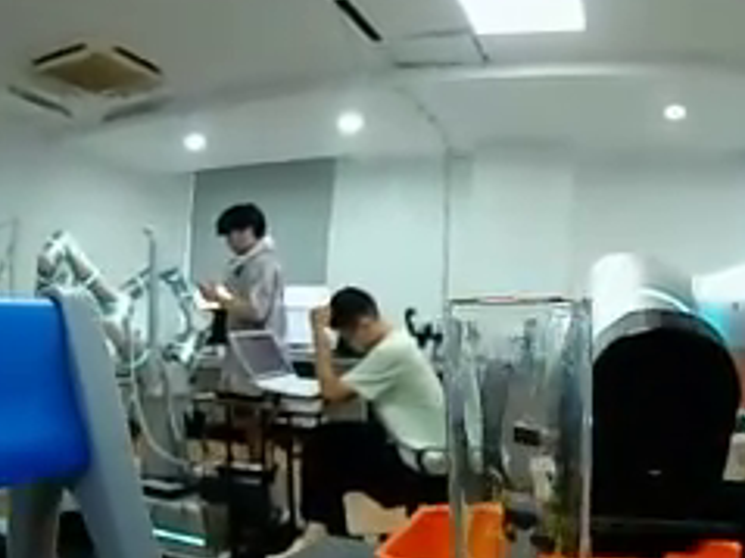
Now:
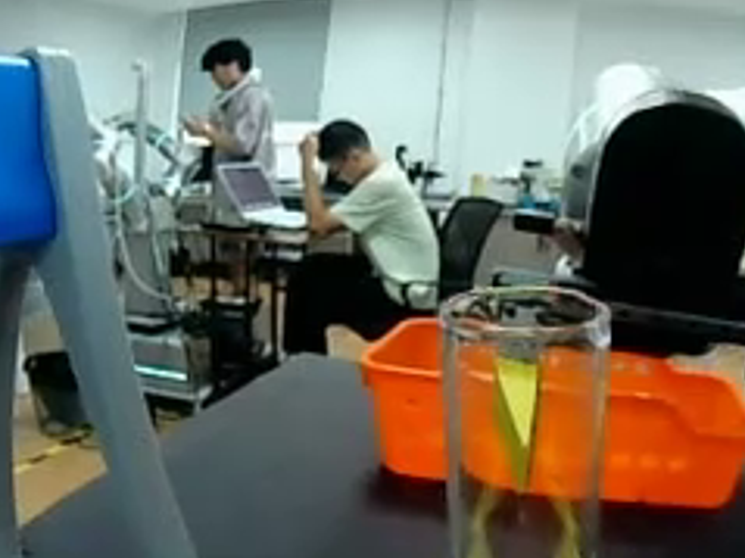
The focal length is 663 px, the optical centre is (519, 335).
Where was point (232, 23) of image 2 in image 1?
[240, 184]
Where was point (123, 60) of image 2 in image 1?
[134, 222]
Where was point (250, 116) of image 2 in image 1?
[263, 284]
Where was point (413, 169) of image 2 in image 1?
[422, 333]
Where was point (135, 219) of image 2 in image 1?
[150, 383]
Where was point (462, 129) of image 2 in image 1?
[468, 286]
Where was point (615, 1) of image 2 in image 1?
[610, 151]
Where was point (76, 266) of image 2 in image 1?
[108, 496]
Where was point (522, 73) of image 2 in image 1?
[524, 230]
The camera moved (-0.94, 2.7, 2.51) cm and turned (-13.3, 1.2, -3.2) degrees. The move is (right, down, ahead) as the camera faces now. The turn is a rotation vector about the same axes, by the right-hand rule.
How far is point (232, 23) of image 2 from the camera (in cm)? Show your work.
In image 1: (240, 184)
Lens distortion: too large to triangulate
Estimated depth ≈ 519.2 cm
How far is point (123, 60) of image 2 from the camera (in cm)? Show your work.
In image 1: (134, 222)
Lens distortion: too large to triangulate
Estimated depth ≈ 479.7 cm
